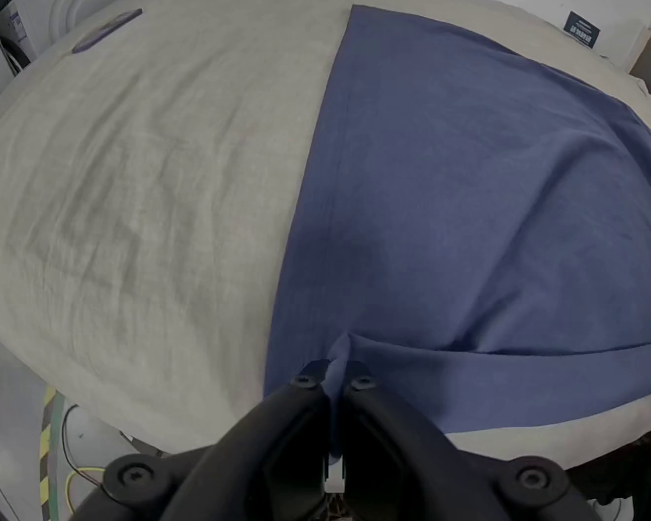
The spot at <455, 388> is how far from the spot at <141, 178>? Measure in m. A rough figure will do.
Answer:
Somewhere around 0.22 metres.
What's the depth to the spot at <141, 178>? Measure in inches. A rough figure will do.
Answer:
6 inches, roughly.
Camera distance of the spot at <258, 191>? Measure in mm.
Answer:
154 millimetres, roughly.
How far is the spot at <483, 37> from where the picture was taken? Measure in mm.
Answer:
Looks like 269 millimetres.
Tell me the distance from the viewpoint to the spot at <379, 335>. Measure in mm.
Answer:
Its depth is about 128 millimetres.
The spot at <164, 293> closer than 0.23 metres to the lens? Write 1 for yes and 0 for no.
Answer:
1
